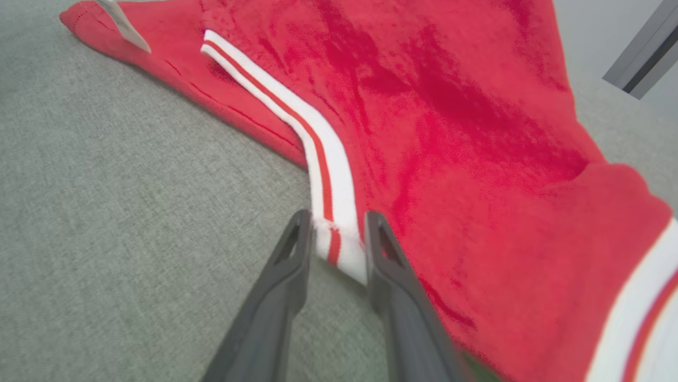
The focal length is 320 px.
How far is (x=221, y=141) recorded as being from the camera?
5.98 inches

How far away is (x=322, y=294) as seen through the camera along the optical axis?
0.375 ft

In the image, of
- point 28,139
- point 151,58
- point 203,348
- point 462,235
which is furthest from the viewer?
point 151,58

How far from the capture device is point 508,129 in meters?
0.14

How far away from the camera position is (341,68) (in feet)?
0.56

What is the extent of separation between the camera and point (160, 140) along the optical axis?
0.490 feet

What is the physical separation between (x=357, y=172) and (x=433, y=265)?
47 millimetres

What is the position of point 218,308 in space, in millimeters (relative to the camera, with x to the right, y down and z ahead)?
(-41, 40, 108)

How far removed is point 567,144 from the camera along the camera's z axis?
0.14 meters

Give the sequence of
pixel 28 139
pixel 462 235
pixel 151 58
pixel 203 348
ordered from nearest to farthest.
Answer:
1. pixel 203 348
2. pixel 462 235
3. pixel 28 139
4. pixel 151 58

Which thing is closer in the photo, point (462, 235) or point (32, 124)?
point (462, 235)

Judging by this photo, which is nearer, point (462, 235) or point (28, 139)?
point (462, 235)

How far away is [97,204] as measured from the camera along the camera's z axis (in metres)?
0.13

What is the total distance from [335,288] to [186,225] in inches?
2.49

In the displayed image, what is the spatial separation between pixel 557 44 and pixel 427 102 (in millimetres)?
64

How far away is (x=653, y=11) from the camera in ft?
1.42

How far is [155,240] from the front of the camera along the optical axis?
4.74 inches

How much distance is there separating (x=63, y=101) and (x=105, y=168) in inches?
2.22

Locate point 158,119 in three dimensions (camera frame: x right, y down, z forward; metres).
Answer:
(-0.089, -0.035, 0.158)

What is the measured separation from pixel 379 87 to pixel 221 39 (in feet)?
0.29

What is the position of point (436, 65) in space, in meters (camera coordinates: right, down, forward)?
(0.047, -0.060, 0.154)

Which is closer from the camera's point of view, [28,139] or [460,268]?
[460,268]

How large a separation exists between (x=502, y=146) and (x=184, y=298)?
5.71 inches
